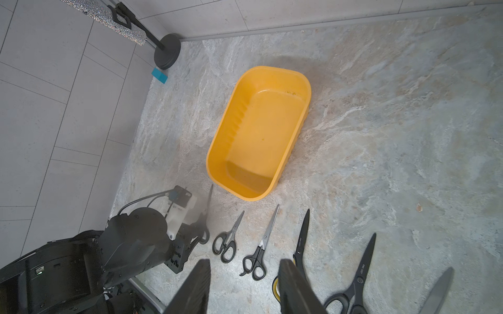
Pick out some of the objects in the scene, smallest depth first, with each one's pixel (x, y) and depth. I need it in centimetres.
- grey knife blade: [433, 303], 25.3 cm
- black scissors: [355, 289], 29.3 cm
- black scissors: [298, 256], 34.0 cm
- black scissors: [258, 271], 37.6 cm
- black scissors: [227, 238], 42.1 cm
- yellow plastic bin: [263, 118], 42.5 cm
- blue sponge: [162, 77], 62.2 cm
- black round-base stand: [164, 59], 62.6 cm

